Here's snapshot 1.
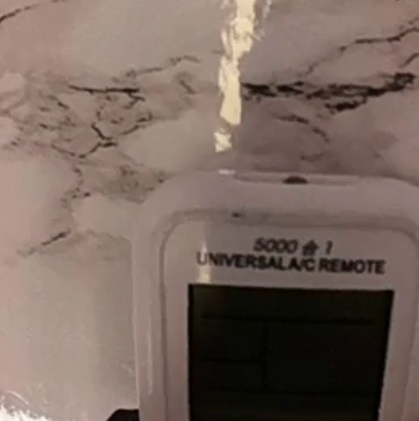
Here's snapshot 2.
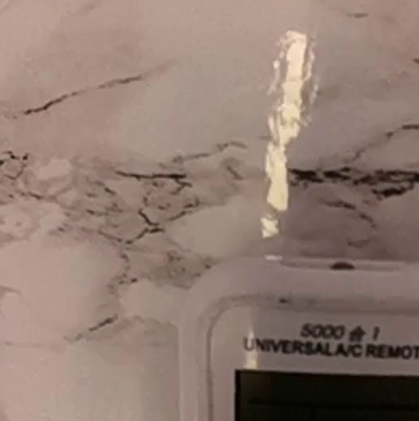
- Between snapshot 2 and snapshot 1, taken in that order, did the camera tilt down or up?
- Down.
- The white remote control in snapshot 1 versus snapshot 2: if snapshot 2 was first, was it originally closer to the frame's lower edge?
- Yes.
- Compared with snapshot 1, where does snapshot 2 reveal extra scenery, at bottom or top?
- Top.
